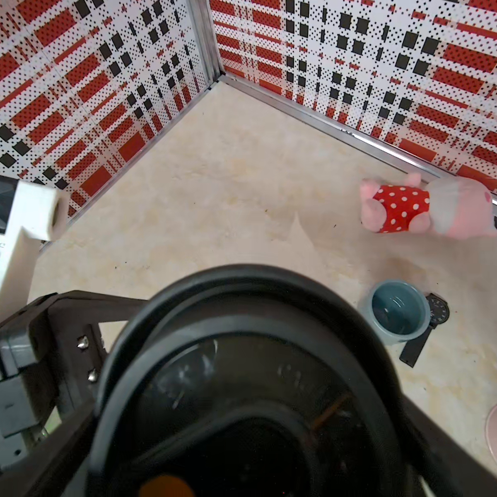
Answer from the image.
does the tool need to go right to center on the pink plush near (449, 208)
Yes.
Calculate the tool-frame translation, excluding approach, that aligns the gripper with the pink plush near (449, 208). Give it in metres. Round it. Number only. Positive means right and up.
0.30, -0.05
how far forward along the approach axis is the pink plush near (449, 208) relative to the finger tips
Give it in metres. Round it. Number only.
0.32
